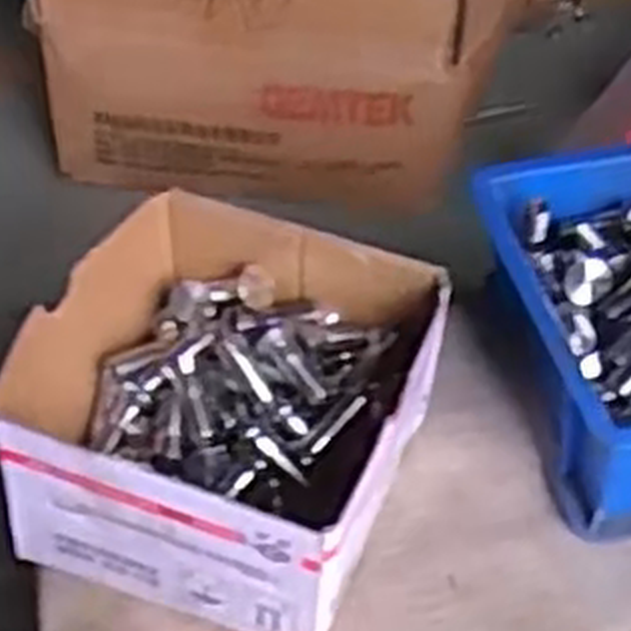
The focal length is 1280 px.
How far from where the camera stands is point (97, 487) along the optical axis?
18.39 inches

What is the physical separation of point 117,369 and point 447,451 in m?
0.149

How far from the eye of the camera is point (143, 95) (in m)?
1.090

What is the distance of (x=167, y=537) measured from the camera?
0.474 metres

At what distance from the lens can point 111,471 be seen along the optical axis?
456mm

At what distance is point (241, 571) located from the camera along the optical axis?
18.46 inches

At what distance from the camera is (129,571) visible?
0.498m

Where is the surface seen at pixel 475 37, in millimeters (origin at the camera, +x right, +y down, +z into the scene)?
(134, -233, 1060)

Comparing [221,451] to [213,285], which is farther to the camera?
[213,285]

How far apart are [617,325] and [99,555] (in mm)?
232

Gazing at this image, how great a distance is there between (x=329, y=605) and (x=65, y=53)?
71.2 centimetres

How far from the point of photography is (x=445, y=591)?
520mm

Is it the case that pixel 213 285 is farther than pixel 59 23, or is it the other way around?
pixel 59 23

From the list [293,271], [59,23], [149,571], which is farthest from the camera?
[59,23]

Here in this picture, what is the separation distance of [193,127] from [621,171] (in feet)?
1.900

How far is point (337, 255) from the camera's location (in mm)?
556

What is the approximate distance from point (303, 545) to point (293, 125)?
0.710 m

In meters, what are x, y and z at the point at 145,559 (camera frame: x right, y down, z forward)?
(-0.063, 0.091, 0.488)

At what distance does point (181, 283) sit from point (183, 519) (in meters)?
0.140

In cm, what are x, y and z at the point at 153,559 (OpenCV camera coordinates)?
(-6.0, 9.1, 48.6)

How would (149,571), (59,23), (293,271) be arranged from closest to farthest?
(149,571) < (293,271) < (59,23)

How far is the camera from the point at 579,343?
0.532m

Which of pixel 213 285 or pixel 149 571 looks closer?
pixel 149 571
